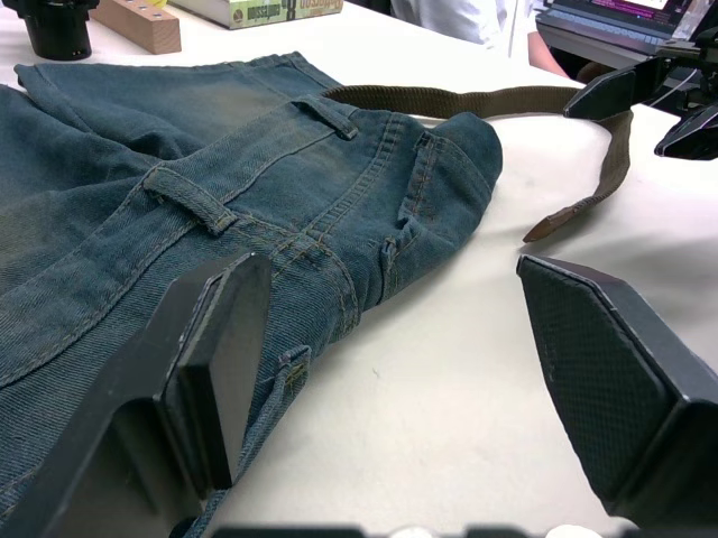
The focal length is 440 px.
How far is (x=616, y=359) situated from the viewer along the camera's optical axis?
6.4 cm

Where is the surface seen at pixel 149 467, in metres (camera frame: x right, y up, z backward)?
(-0.027, -0.026, -0.058)

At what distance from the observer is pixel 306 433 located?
0.161 meters

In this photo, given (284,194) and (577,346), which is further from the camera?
(284,194)

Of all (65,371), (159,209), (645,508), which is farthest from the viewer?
(159,209)

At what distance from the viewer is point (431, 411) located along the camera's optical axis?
0.576 ft

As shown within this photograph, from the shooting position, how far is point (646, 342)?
0.061 metres

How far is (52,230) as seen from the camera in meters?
0.197

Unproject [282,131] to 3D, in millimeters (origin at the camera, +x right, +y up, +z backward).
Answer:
(-49, 90, -292)

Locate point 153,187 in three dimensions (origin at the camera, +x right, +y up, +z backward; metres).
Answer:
(-0.094, 0.037, -0.205)

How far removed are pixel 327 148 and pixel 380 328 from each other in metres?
0.141

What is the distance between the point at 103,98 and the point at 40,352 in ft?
0.713

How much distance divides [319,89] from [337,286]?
258 mm

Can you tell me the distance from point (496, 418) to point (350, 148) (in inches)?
7.54

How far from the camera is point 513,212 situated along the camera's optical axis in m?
0.292

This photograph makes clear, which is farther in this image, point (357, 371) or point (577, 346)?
point (357, 371)

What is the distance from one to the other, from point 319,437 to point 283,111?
23.6 centimetres

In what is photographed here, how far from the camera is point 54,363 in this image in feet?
0.496

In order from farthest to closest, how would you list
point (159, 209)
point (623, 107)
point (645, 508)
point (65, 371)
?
point (623, 107), point (159, 209), point (65, 371), point (645, 508)

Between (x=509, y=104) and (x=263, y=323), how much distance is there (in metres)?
0.416

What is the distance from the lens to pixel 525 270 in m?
0.095

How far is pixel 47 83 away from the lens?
0.962ft
